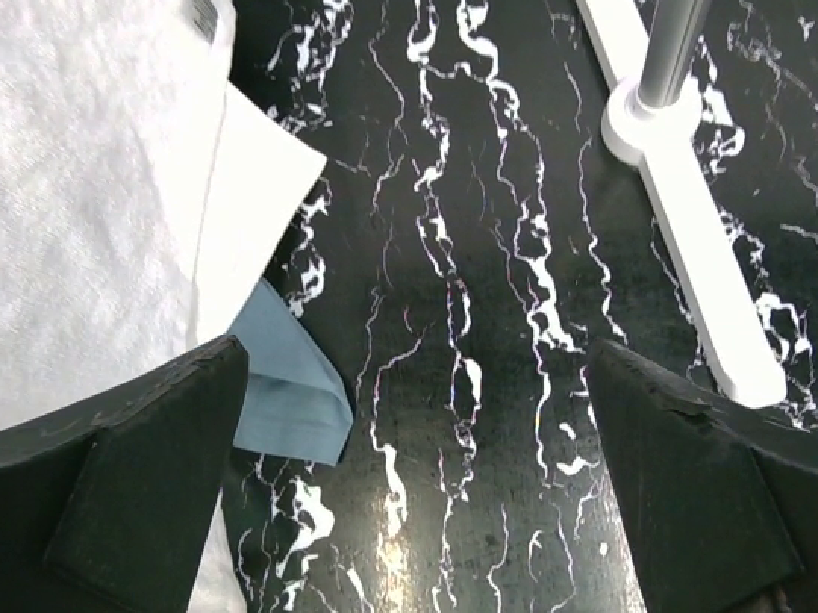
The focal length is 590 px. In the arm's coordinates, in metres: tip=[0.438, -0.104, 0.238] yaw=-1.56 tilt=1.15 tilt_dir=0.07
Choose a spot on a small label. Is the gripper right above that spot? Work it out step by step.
Small label: at (202, 12)
Going straight down, the gripper lands at: (467, 411)
Error right in the image ≈ -0.156 m
Error up in the image ≈ 0.232 m
Image right, in the arm's axes = (cos(yaw), sin(yaw)) = (cos(-1.56), sin(-1.56)) = (0.011, -1.000)
Image up, in the arm's axes = (-sin(yaw), cos(yaw)) = (1.000, 0.011)
Move = error right × image right + error up × image up = -0.156 × (0.011, -1.000) + 0.232 × (1.000, 0.011) = (0.230, 0.159) m
Goal = tip + move = (0.438, -0.104) + (0.230, 0.159) = (0.668, 0.055) m
Distance to move = √(0.230² + 0.159²) = 0.280 m
Lined up (within 0.02 m)? 0.280 ≥ 0.02, so no
